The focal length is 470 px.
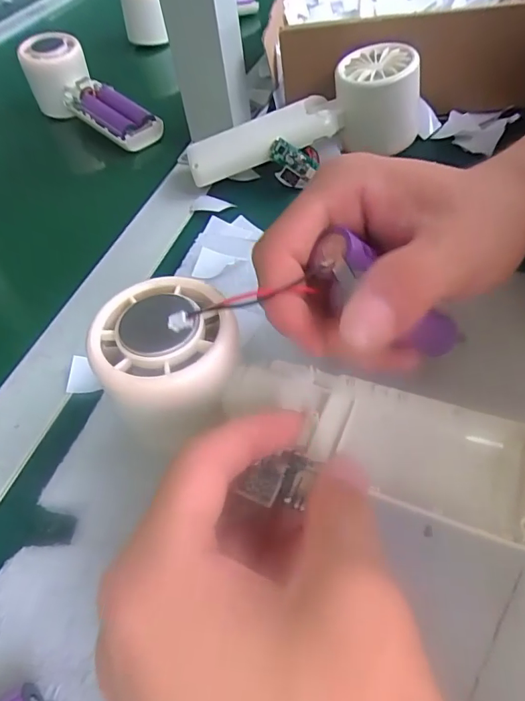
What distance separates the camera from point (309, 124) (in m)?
0.32

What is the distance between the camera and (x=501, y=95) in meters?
0.36

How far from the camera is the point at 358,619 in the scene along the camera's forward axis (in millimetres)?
94

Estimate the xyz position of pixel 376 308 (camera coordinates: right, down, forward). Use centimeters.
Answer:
(3.2, -1.2, 13.5)

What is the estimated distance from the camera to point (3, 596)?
17.3 centimetres

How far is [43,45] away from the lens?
427 millimetres

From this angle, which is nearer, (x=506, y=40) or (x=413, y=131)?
(x=506, y=40)

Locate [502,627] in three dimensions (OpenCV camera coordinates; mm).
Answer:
(77, 89, 153)

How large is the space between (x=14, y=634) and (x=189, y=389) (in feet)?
0.34

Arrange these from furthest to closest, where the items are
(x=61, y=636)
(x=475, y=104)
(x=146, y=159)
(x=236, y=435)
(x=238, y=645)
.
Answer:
(x=146, y=159) → (x=475, y=104) → (x=61, y=636) → (x=236, y=435) → (x=238, y=645)

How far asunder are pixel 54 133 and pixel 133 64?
0.17 metres

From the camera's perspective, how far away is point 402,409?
176 millimetres

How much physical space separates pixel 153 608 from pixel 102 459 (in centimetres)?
11.0

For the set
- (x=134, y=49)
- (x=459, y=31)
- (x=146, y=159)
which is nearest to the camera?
(x=459, y=31)

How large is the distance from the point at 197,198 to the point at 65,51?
0.23m

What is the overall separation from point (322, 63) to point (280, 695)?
1.251 ft

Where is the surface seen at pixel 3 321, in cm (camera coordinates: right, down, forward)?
(-40.2, -4.5, 73.5)

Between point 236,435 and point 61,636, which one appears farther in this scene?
point 61,636

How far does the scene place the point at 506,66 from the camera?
345 mm

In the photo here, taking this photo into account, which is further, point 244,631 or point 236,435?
point 236,435

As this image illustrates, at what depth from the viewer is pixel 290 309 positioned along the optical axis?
155mm

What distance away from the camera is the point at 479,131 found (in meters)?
0.34

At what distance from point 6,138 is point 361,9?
0.43 meters
